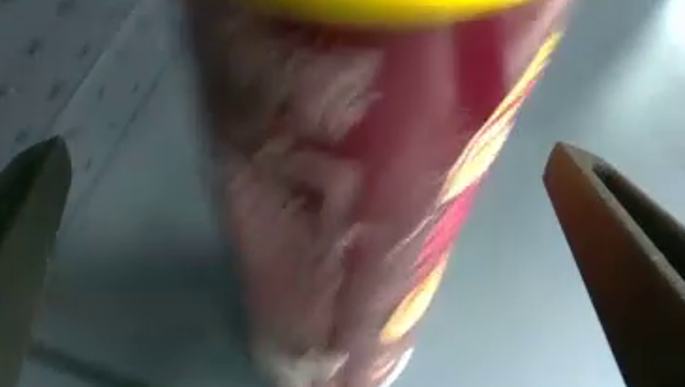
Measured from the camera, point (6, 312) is 0.091 m away.
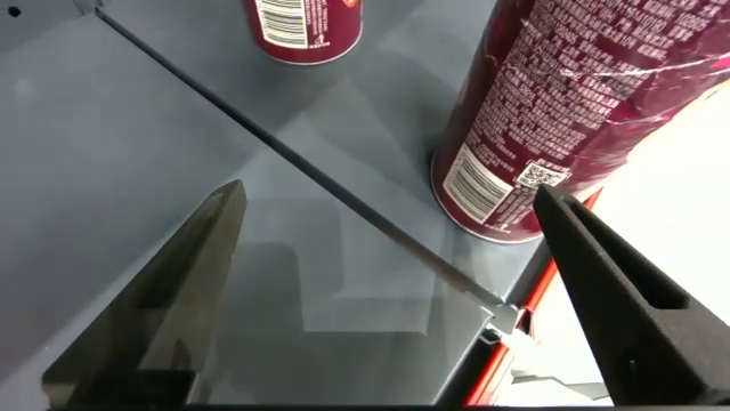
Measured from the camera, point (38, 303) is 0.155 m away.
